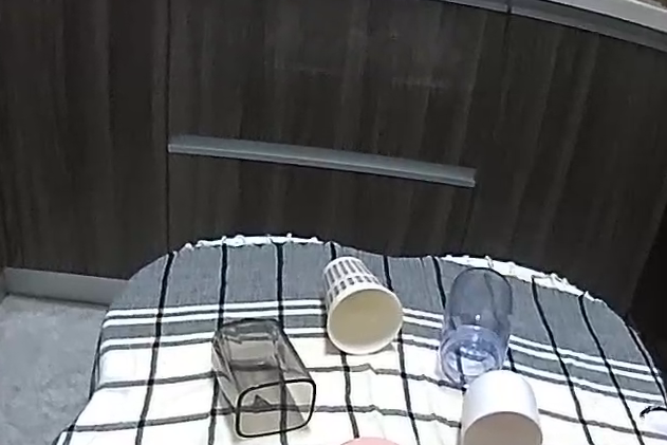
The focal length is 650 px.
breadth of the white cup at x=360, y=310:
7.2 centimetres.
